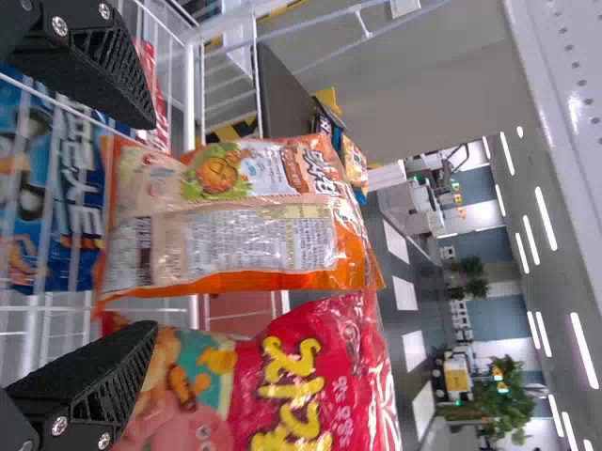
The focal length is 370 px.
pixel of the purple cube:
no purple cube in view
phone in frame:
no
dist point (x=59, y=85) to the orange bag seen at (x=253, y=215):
0.175 m
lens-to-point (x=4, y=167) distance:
0.346 m
